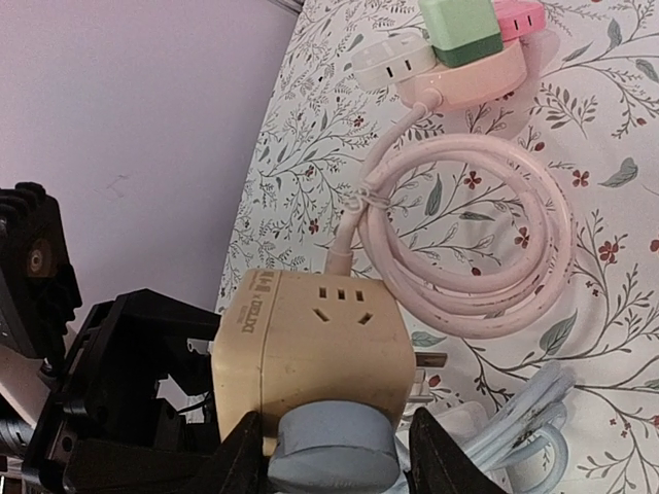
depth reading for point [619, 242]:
16 centimetres
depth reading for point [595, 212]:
17 centimetres
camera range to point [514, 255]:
21 centimetres
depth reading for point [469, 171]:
25 centimetres
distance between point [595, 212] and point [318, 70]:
41 centimetres
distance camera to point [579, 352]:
16 centimetres
